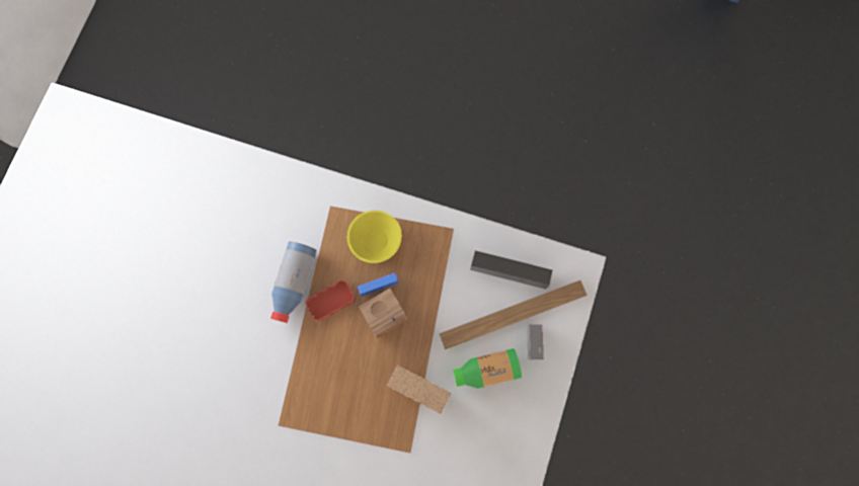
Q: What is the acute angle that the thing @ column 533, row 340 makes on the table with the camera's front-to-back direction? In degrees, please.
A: 5 degrees
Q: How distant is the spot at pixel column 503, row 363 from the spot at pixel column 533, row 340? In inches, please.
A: 2.6 in
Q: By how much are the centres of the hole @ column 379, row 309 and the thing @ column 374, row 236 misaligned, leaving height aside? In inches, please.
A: 5.0 in
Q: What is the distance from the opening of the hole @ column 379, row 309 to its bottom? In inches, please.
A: 0.2 in
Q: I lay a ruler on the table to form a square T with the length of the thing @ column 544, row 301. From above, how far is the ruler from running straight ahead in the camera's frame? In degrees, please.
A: 21 degrees
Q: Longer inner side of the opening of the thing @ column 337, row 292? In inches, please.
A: 3.0 in
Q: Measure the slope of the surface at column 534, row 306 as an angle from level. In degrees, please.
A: 0 degrees
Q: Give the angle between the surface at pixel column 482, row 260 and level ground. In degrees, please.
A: 0 degrees
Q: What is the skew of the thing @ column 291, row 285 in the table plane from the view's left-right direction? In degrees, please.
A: 75 degrees
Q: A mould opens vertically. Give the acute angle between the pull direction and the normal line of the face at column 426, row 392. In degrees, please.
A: 0 degrees
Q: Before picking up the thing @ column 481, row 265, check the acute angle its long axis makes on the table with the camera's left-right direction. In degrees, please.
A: 15 degrees
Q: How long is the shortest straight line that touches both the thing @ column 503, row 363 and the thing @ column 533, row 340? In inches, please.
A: 0.8 in
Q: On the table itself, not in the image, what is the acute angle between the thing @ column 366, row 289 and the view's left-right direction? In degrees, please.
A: 20 degrees
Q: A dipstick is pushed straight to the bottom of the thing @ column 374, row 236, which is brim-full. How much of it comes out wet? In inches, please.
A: 1.3 in
